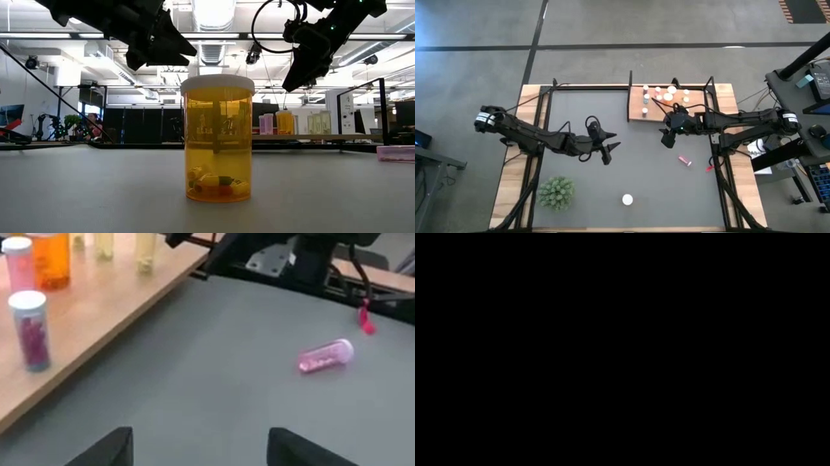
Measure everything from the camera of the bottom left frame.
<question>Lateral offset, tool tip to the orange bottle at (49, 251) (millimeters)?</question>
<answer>left 128</answer>
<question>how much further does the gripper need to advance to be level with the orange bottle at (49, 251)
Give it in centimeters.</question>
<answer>30.9</answer>
